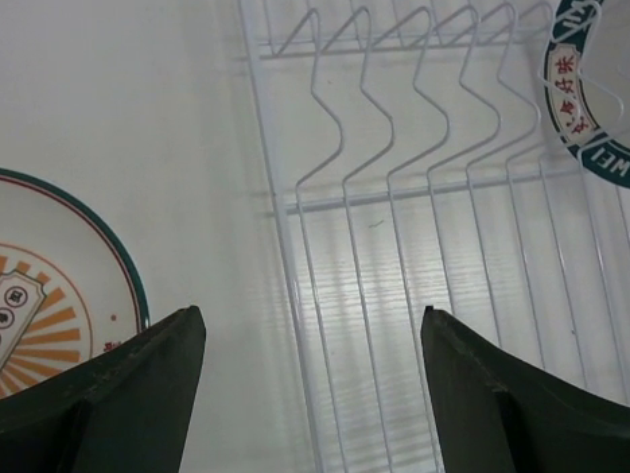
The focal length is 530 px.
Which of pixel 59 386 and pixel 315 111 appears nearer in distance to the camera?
pixel 59 386

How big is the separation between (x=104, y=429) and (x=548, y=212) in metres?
0.379

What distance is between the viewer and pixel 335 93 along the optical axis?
0.378 metres

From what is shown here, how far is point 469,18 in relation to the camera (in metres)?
0.408

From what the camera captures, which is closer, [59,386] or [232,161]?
[59,386]

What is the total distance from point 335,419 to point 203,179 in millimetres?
180

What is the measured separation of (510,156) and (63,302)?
0.323m

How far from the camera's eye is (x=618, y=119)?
354mm

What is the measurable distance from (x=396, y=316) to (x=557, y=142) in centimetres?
19.1

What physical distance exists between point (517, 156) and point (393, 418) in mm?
214

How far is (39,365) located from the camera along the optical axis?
0.313 meters

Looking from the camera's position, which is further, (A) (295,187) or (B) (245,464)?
(A) (295,187)

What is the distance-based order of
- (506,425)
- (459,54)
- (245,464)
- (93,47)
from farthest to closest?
(459,54), (93,47), (245,464), (506,425)

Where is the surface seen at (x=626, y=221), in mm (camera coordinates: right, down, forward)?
(247, -12, 407)

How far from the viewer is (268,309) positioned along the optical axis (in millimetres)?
347

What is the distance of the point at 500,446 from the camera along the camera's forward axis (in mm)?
77

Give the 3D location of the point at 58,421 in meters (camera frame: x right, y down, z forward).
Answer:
(-0.036, 0.026, 0.074)

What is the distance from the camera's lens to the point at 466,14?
1.340 feet

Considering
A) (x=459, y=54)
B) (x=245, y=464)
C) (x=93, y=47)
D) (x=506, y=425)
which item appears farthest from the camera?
(x=459, y=54)

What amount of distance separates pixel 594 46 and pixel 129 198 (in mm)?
329

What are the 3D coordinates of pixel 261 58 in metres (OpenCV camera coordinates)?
(-0.037, -0.123, 0.371)

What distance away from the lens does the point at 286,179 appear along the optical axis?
0.362 metres

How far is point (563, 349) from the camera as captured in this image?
0.381 meters
